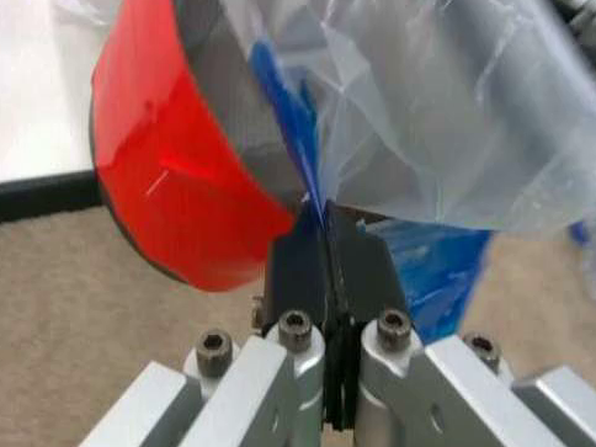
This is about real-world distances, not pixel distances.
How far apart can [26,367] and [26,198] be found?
0.538 ft

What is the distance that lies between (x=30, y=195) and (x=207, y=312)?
0.826 ft

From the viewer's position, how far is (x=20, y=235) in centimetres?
50.0

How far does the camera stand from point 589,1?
0.219 meters

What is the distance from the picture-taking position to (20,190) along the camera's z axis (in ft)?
1.594

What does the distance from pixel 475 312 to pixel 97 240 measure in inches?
24.85

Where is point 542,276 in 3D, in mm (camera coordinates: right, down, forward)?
(516, 84, 856)

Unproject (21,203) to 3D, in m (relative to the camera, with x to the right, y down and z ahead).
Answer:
(-0.352, -0.019, 0.496)

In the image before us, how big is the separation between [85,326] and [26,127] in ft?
0.614

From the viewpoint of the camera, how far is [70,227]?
0.533m

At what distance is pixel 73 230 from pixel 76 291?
7.3cm

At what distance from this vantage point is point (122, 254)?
0.539 metres

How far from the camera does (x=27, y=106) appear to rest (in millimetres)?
433

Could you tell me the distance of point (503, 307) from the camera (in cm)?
76.4

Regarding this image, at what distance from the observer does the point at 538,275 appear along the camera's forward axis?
0.853 metres

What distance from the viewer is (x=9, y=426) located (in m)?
0.397

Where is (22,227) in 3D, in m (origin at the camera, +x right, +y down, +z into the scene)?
(-0.358, 0.004, 0.507)
